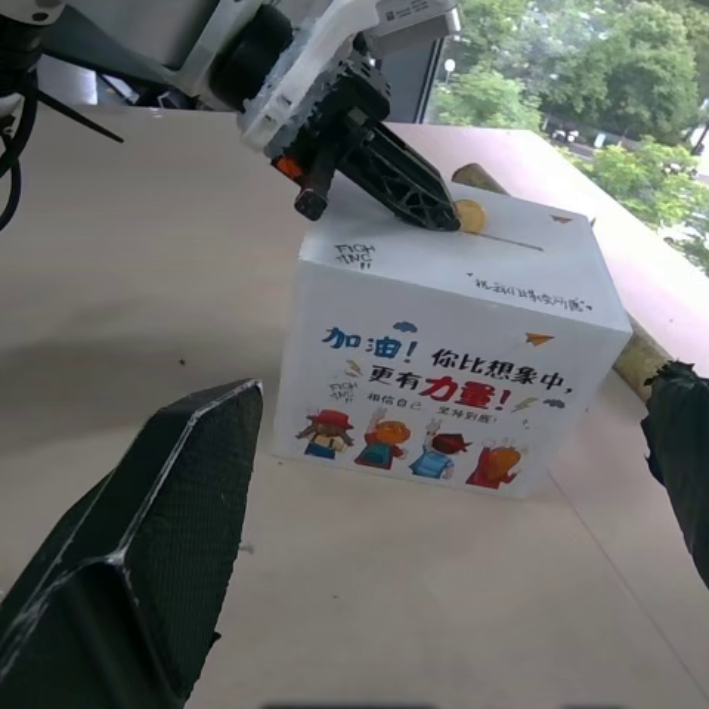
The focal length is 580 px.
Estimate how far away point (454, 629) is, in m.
0.32
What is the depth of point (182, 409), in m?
0.08
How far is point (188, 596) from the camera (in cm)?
7.1
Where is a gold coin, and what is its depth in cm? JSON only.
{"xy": [471, 214], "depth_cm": 33.7}
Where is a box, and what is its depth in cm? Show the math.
Location: (445, 355)
Edge pixels: (292, 307), (612, 364)
Size in pixels = sqrt((612 - 292)^2 + (364 - 307)^2) = 325 px
Real size: about 17.2 cm
Depth = focal length * real size / size in pixels = 580 * 17.2 / 325 = 30.7 cm
